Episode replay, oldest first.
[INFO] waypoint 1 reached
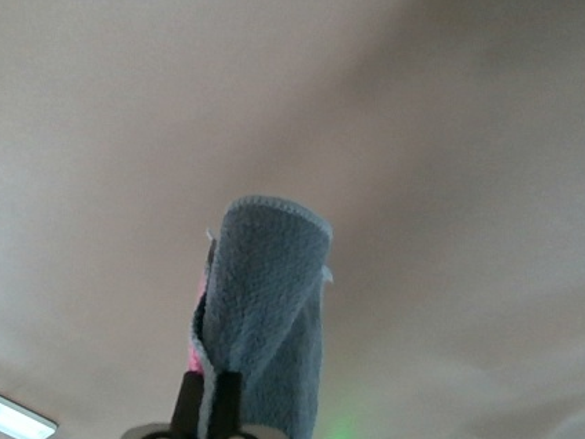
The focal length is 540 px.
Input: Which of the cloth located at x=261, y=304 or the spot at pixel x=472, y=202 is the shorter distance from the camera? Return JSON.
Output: {"result": "cloth located at x=261, y=304"}
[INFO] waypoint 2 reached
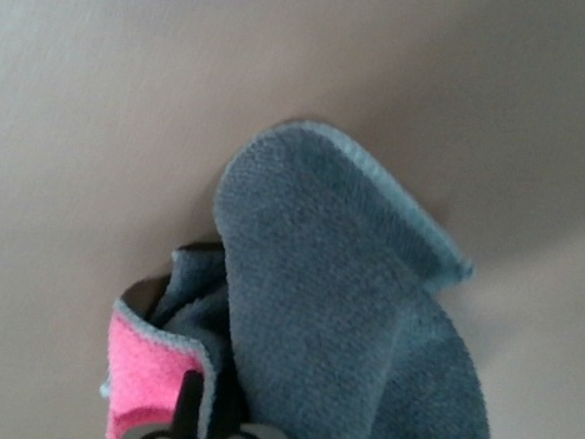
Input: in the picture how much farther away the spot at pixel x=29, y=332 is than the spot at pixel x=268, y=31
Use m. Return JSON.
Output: {"result_m": 0.041}
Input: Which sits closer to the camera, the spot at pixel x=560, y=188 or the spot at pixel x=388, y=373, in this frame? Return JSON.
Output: {"result": "spot at pixel x=388, y=373"}
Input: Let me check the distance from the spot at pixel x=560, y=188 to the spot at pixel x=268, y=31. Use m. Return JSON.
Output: {"result_m": 0.109}
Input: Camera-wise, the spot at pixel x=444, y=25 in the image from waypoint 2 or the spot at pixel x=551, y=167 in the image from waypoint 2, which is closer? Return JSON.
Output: {"result": "spot at pixel x=444, y=25 in the image from waypoint 2"}
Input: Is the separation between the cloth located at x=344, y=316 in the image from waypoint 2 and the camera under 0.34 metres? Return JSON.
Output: {"result": true}
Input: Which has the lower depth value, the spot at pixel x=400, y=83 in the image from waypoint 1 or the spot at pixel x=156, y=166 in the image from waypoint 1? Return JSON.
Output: {"result": "spot at pixel x=400, y=83 in the image from waypoint 1"}
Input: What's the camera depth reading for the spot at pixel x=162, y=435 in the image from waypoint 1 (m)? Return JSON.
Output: {"result_m": 0.119}
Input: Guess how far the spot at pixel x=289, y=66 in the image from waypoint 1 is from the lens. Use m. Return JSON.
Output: {"result_m": 0.377}
